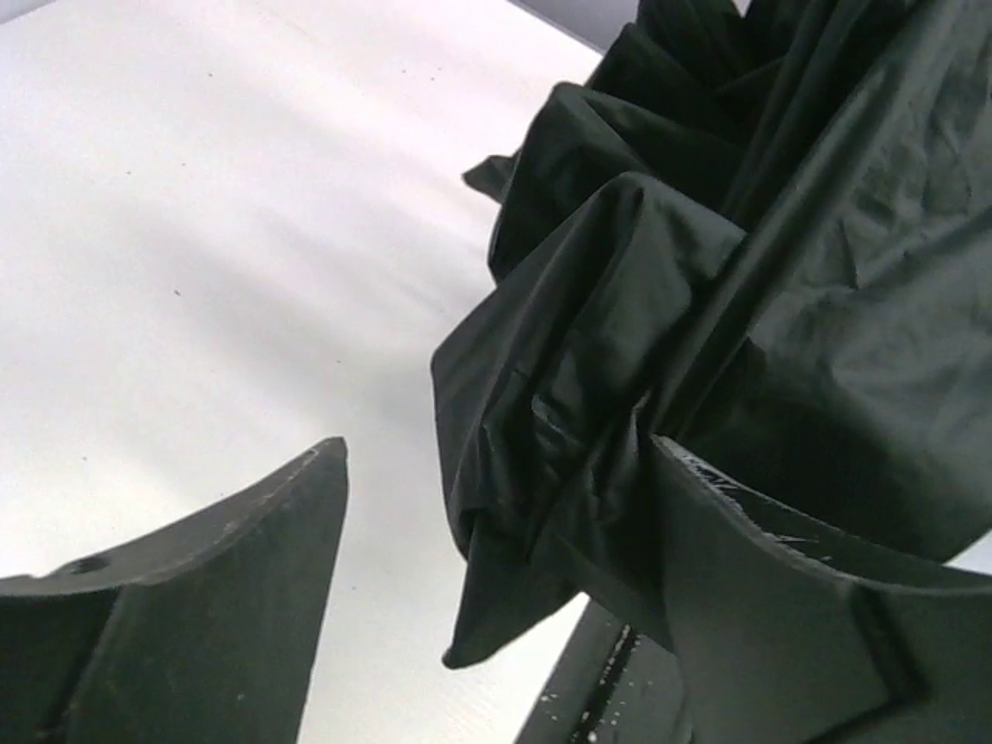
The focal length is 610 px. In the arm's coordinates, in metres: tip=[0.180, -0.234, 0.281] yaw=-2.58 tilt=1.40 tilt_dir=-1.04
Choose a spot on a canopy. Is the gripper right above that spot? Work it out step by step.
Canopy: pixel (619, 310)
Going straight down, the gripper lands at: (489, 443)
Offset right in the picture ~ 0.020 m
Offset up in the picture ~ 0.016 m
Picture right, in the arm's axes = (cos(yaw), sin(yaw)) = (cos(-2.58), sin(-2.58)) = (-0.846, -0.533)
Picture up, in the arm's axes = (-sin(yaw), cos(yaw)) = (0.533, -0.846)
Move = offset right * picture right + offset up * picture up = 0.020 * (-0.846, -0.533) + 0.016 * (0.533, -0.846) = (-0.008, -0.024) m
Goal = tip + move = (0.180, -0.234) + (-0.008, -0.024) = (0.172, -0.258) m
Distance to move = sqrt((-0.008)**2 + (-0.024)**2) = 0.025 m
Lined up (within 0.02 m)? 0.025 >= 0.02, so no
